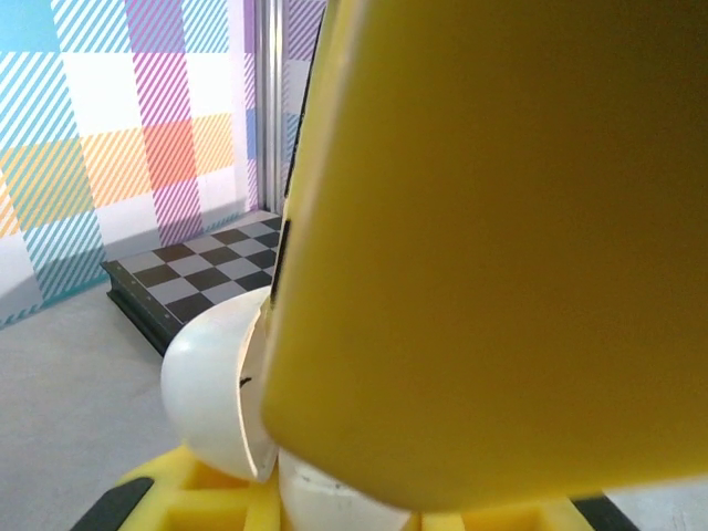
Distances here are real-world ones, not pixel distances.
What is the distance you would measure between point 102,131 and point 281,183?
0.356 metres

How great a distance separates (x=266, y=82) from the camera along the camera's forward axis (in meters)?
0.742

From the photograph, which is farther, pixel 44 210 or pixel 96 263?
pixel 96 263

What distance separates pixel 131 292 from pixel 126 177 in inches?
7.85

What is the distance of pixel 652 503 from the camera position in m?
0.323

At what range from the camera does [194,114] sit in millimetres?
645

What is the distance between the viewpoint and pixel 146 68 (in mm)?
552

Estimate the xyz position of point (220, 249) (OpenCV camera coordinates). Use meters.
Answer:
(-0.160, -0.022, 0.547)

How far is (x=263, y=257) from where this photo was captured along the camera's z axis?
53.8 centimetres

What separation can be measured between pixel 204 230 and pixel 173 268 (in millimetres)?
246

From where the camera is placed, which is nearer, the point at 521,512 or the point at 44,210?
the point at 521,512

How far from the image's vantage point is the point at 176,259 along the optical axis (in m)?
0.514

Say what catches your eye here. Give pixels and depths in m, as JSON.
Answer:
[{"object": "white case", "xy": [211, 387], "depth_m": 0.054}]

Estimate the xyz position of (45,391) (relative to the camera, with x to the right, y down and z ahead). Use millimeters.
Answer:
(-263, 108, 375)

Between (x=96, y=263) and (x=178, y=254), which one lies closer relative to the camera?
(x=178, y=254)

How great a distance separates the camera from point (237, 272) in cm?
49.9

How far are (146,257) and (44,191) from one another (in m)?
0.127

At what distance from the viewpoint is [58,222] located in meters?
0.500
